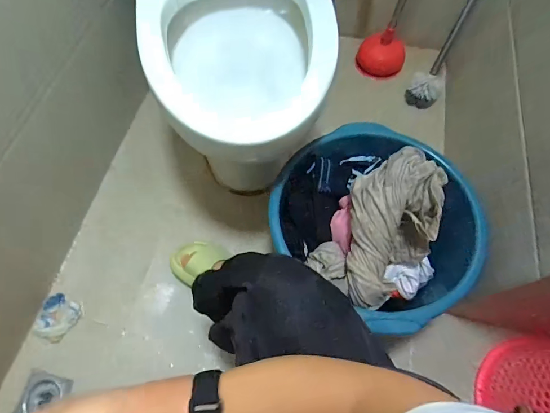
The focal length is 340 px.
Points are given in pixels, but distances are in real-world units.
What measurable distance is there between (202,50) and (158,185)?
0.371 meters

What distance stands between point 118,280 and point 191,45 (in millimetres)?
546

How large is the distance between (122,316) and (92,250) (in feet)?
0.586

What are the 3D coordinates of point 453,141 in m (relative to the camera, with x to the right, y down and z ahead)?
(0.451, -0.164, 0.895)

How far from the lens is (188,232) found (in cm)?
81.4

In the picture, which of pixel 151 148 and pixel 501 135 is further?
pixel 151 148

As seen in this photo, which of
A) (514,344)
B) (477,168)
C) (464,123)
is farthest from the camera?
(464,123)

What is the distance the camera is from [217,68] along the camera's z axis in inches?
29.30

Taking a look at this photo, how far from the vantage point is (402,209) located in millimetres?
537

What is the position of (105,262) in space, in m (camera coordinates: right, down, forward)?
(-0.401, 0.131, 0.766)

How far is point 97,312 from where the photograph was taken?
722 millimetres

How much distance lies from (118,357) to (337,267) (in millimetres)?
494

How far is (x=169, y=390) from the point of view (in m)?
0.287

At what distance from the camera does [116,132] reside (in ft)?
3.266

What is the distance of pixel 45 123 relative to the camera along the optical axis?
825 millimetres

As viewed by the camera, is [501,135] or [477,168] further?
[477,168]

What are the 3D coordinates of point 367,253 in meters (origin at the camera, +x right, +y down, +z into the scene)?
(0.146, 0.076, 0.555)

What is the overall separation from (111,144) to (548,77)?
102.1cm

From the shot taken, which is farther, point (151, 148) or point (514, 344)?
point (151, 148)

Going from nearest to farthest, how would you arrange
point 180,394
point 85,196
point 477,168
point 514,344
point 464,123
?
point 180,394, point 514,344, point 477,168, point 464,123, point 85,196

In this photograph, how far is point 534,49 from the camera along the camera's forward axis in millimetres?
634

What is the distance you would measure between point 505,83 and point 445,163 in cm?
22.5

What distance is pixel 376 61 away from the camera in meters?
1.007
